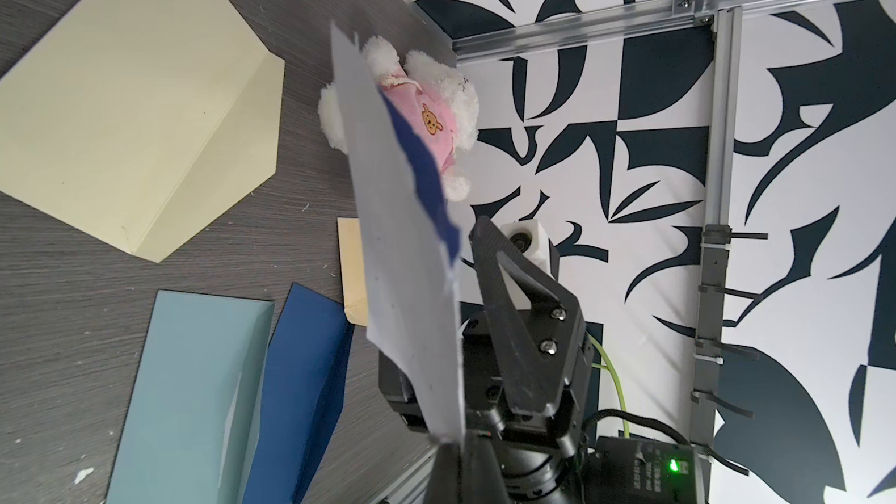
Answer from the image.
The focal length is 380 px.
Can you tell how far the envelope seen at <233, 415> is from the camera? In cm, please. 37.3 cm.
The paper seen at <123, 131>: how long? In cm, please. 22.2 cm.
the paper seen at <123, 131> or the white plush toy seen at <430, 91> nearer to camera The paper.
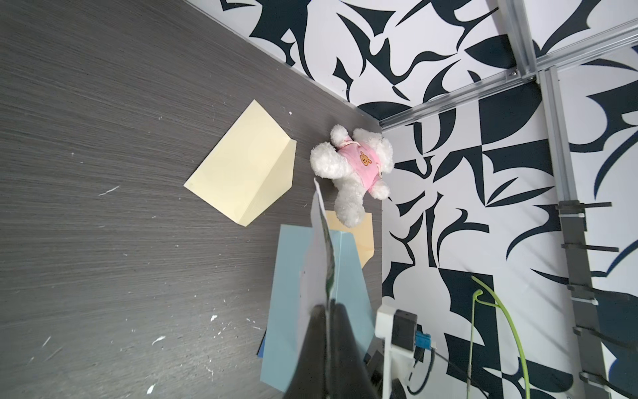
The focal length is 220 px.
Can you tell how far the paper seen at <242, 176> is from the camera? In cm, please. 43.5 cm.
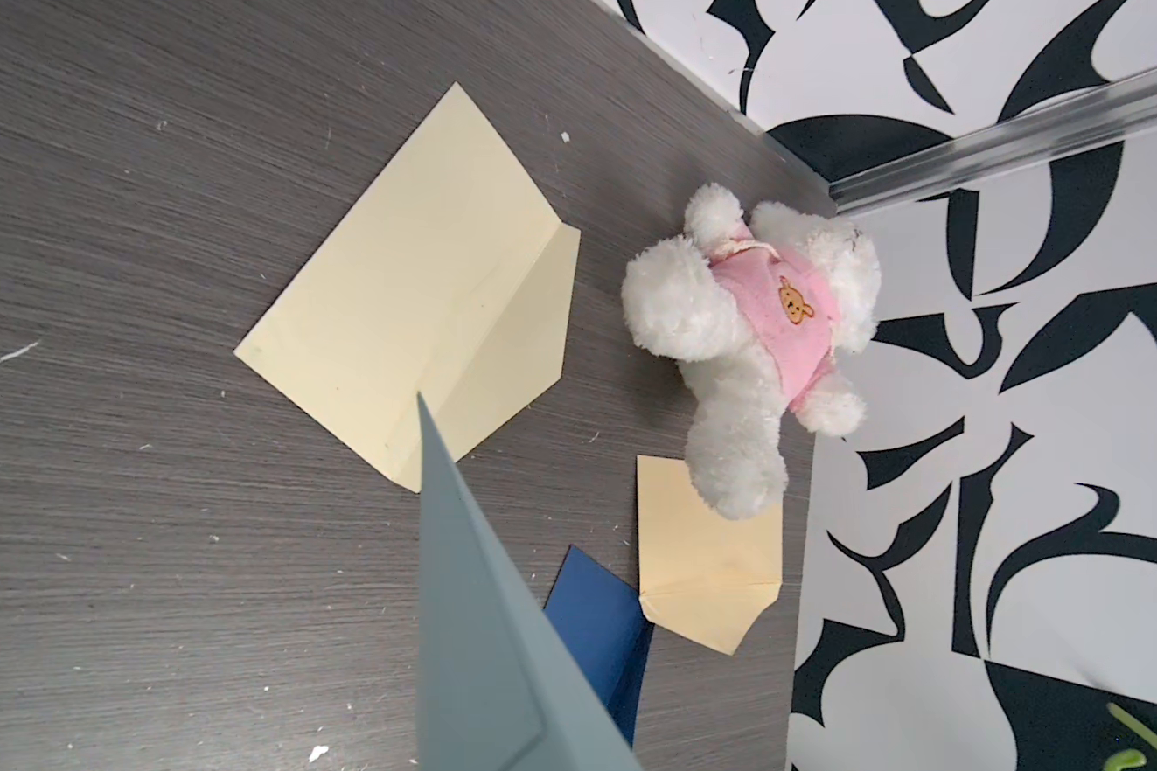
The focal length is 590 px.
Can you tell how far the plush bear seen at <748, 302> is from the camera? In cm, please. 45.2 cm.
